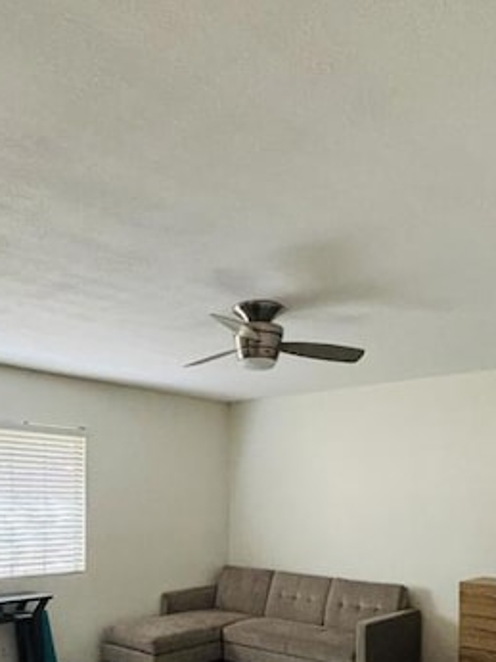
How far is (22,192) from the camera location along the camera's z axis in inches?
93.1

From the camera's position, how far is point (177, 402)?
6.34 meters

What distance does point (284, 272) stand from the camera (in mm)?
3044

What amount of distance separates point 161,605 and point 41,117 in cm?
485

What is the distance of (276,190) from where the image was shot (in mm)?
2332

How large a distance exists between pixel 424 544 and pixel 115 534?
8.90 ft

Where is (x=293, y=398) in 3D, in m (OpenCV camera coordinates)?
(0.45, 0.73, 6.33)

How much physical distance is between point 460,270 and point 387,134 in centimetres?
118

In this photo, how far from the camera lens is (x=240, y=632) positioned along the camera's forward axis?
5100 mm

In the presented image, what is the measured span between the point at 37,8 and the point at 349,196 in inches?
44.3

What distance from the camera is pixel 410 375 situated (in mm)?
5371

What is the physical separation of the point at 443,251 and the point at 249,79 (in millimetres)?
1324

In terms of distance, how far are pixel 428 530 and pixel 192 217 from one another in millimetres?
3713

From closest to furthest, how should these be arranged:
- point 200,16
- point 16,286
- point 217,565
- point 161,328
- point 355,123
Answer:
point 200,16 < point 355,123 < point 16,286 < point 161,328 < point 217,565

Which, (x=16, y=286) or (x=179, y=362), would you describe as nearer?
(x=16, y=286)

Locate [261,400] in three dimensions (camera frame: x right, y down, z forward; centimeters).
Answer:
(14, 79, 666)

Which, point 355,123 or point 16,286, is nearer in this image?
point 355,123

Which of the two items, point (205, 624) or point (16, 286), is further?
point (205, 624)

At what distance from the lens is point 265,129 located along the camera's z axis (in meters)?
2.00

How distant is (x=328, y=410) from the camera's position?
6012 millimetres

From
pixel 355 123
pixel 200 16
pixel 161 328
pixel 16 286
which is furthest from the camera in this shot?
pixel 161 328

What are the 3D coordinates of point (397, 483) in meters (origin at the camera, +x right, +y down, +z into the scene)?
(1.29, 1.35, 5.40)

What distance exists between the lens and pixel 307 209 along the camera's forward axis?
2.46m
